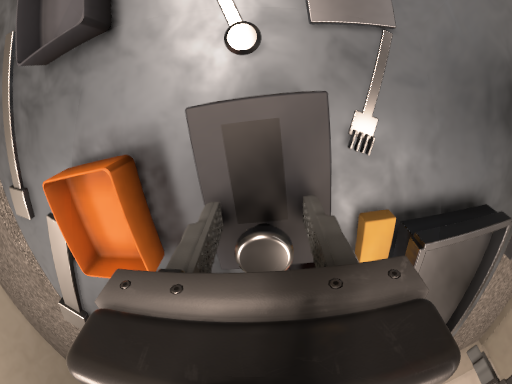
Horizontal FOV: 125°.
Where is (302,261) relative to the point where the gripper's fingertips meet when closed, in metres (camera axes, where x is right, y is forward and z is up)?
(0.033, 0.018, -0.042)

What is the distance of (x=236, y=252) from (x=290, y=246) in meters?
0.034

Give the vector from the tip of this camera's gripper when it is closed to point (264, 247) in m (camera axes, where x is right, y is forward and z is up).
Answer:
(0.001, -0.024, -0.020)

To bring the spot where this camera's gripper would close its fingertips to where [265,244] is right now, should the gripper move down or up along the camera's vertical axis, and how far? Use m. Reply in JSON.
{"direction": "down", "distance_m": 0.018}

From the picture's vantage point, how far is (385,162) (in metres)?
0.227

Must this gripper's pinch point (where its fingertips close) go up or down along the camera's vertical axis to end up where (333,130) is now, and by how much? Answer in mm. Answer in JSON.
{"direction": "up", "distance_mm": 74}

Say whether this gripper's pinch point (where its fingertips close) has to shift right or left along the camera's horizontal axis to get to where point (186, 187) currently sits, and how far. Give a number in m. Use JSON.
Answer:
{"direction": "left", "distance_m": 0.079}

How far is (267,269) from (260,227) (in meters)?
0.029

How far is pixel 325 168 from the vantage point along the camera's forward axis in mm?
149

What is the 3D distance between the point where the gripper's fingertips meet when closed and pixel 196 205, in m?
0.115

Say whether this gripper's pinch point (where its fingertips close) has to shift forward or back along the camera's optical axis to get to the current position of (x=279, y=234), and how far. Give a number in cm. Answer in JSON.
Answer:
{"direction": "back", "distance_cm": 2.4}

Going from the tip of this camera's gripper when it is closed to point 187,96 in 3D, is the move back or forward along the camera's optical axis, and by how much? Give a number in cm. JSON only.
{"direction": "forward", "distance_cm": 4.4}

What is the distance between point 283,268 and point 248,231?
1.33 inches

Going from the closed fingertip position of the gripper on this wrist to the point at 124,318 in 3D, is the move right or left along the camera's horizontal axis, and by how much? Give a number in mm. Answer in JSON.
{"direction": "left", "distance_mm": 44}

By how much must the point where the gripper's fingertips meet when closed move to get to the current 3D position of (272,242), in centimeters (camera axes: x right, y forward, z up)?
(0.6, -2.5, -1.6)

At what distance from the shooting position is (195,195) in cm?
24.9

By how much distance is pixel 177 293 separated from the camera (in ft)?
0.220

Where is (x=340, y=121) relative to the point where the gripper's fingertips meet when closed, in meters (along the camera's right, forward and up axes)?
(0.078, 0.049, 0.082)

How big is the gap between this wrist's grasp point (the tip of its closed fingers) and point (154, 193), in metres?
0.148

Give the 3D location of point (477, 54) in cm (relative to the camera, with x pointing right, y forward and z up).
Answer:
(27.3, 16.1, 16.9)
